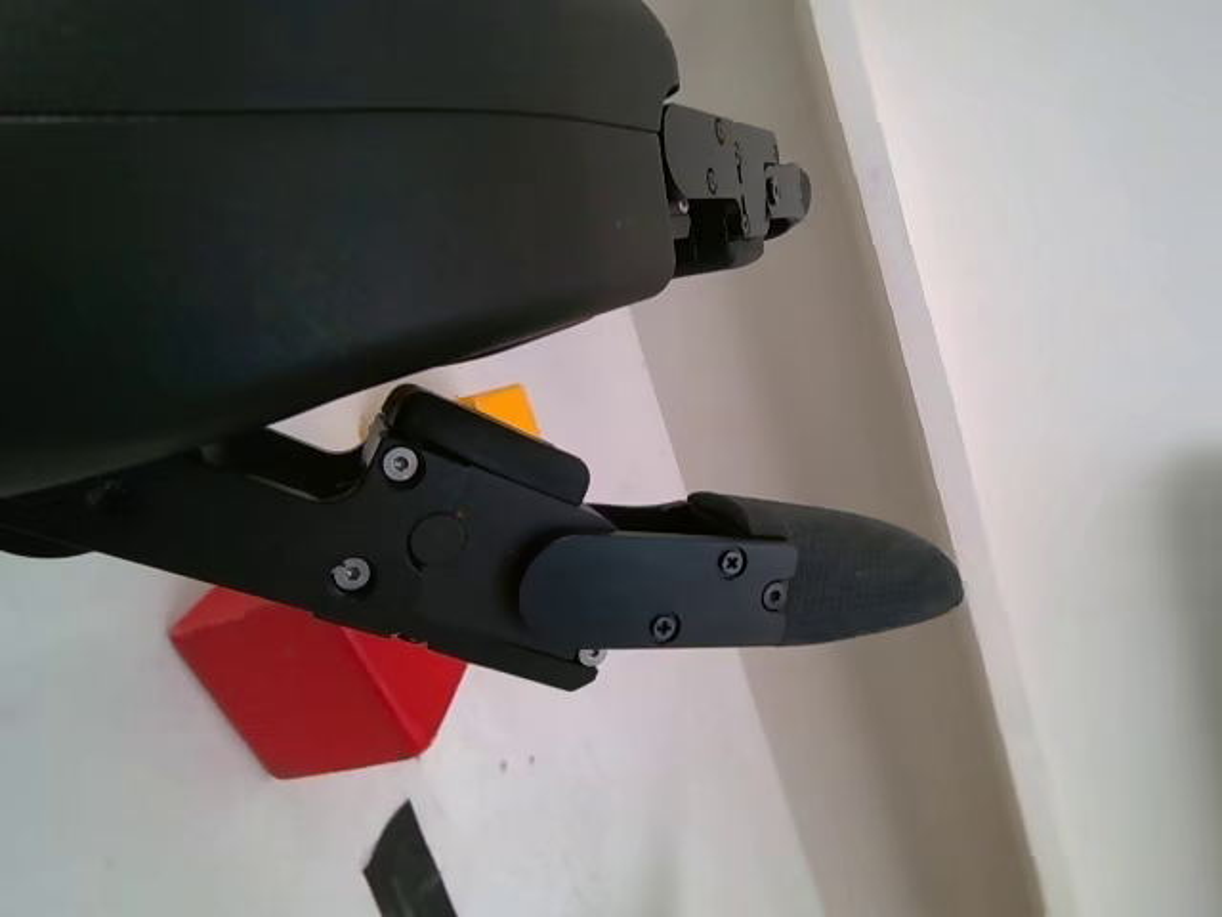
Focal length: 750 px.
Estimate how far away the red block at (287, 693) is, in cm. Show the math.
Actual size ≈ 5.9 cm
Edge pixels: (185, 664), (436, 737)
Apparent size = √((436 − 185)² + (737 − 664)²) = 261 px
Distance = focal length × actual size / apparent size = 750 × 5.9 / 261 = 17.0 cm
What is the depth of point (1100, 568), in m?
0.643
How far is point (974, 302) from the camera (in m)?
0.614
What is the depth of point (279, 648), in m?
0.162
